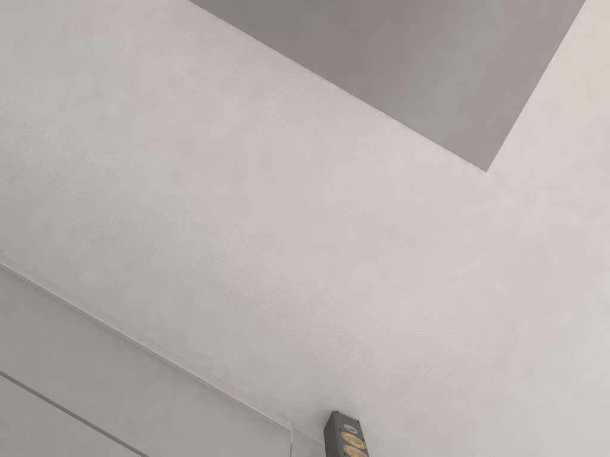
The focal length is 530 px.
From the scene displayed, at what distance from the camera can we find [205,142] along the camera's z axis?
264 centimetres

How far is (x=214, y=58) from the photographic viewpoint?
2641 mm

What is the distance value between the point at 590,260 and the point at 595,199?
0.31m

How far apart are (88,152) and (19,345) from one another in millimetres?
1095

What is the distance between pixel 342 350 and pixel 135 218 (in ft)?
4.02

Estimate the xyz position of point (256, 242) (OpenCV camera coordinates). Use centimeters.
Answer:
(-24, 7, 264)

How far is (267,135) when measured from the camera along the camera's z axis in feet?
8.66

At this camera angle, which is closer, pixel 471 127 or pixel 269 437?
pixel 269 437

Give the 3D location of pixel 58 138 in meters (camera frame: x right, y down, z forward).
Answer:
(-1.23, -0.45, 2.64)

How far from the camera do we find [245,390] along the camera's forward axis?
264 cm

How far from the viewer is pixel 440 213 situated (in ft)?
8.66

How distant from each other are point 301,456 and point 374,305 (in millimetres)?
782

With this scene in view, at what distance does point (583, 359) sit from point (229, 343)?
177cm

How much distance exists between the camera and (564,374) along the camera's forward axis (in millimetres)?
2640

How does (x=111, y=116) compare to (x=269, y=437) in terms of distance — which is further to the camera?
(x=111, y=116)

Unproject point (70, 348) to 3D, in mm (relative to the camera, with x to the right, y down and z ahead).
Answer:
(-928, 475, 2091)

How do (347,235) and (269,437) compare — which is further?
(347,235)

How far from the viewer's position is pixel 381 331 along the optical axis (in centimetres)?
264

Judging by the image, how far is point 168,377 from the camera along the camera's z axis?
234 centimetres

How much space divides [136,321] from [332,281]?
1.00 metres

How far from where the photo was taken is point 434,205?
8.66 ft
